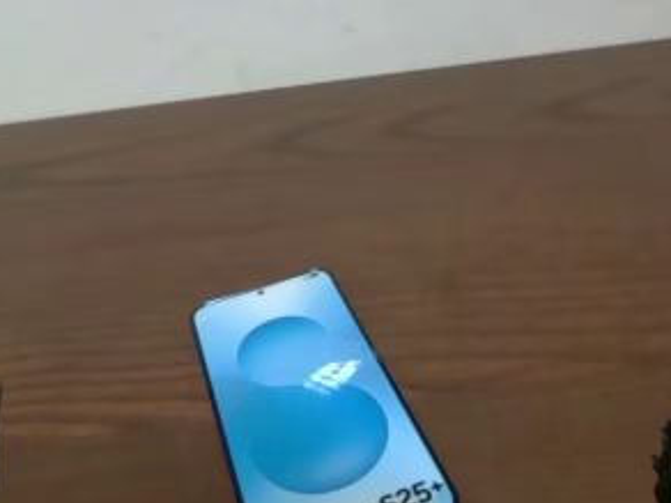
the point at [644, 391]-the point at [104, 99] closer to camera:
The point at [644, 391]
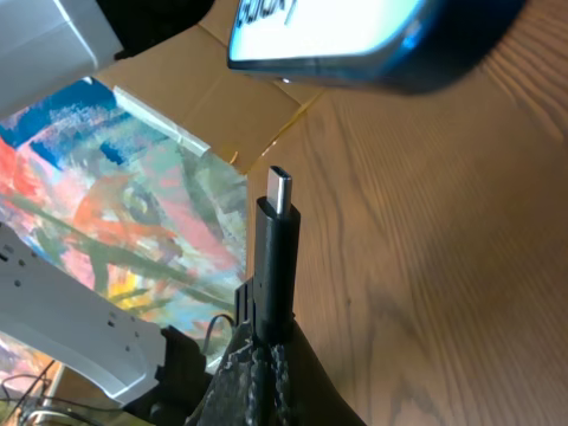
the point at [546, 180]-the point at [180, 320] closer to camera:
The point at [546, 180]
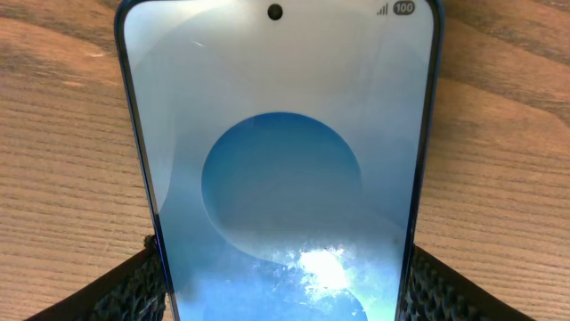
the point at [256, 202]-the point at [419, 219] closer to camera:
The point at [256, 202]
